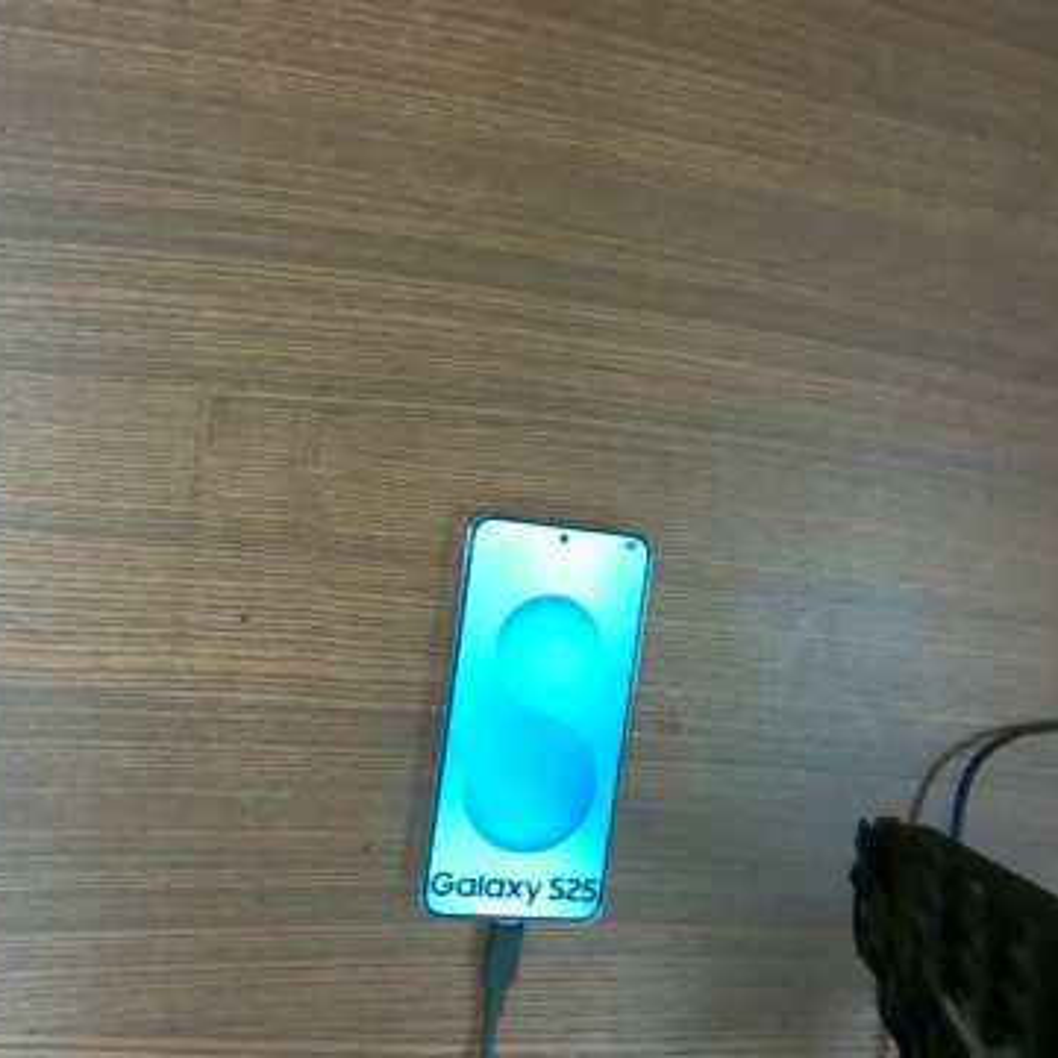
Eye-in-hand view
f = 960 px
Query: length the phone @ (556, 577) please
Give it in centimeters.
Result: Approximately 14.3 cm
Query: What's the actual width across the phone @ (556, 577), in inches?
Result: Approximately 2.7 in
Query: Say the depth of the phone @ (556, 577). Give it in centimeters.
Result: Approximately 34.4 cm
